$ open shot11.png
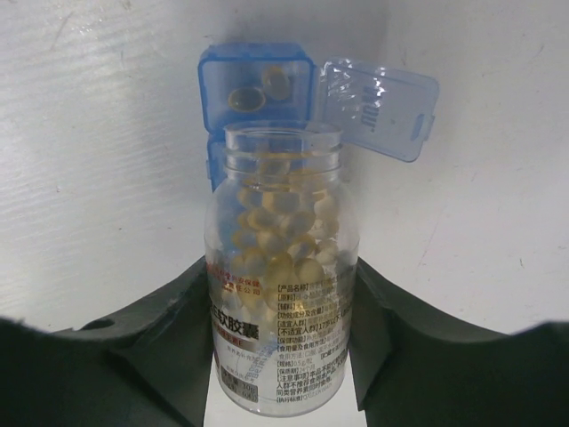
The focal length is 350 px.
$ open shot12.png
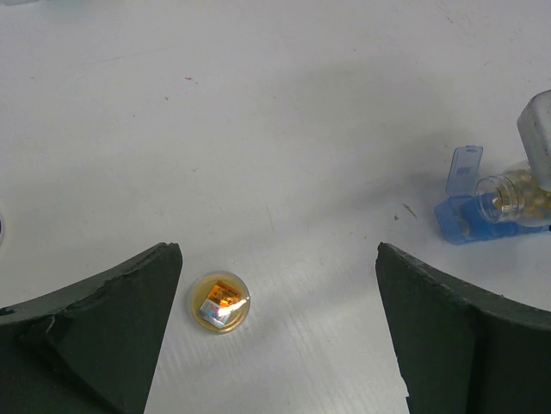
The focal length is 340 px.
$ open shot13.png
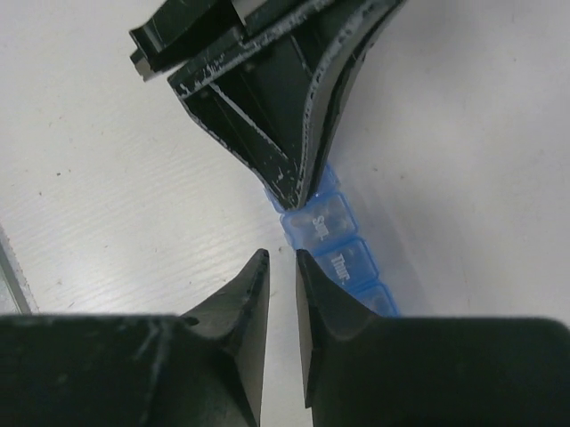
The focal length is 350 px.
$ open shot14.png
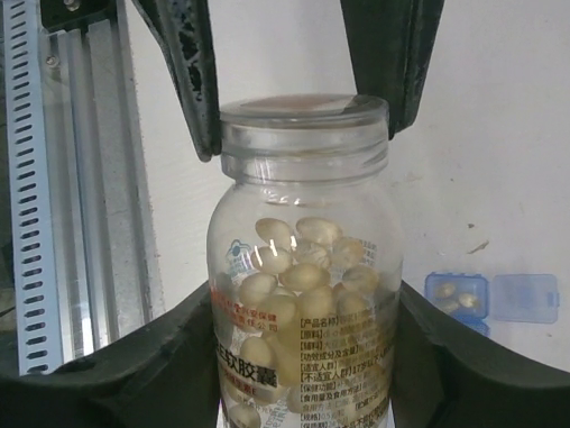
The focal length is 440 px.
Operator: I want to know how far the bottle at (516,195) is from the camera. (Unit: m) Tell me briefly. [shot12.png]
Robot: Roughly 0.242 m.
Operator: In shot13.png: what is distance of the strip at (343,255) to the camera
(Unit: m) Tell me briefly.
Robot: I'd say 0.197 m.
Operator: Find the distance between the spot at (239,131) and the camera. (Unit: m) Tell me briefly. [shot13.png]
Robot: Roughly 0.156 m from the viewpoint.
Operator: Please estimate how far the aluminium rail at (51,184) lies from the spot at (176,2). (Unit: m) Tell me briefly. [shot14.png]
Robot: The distance is about 0.355 m.
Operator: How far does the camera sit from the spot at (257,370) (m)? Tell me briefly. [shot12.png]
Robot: I'd say 0.215 m.
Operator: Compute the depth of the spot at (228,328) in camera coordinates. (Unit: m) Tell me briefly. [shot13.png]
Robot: Its depth is about 0.069 m.
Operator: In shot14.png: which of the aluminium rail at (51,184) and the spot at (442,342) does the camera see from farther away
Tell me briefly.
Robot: It would be the aluminium rail at (51,184).
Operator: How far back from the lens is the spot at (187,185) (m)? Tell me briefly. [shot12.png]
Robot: I'd estimate 0.248 m.
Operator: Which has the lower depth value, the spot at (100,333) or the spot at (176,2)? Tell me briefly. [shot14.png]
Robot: The spot at (176,2) is in front.
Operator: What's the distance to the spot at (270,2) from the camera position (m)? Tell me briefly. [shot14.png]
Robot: Somewhere near 0.375 m.
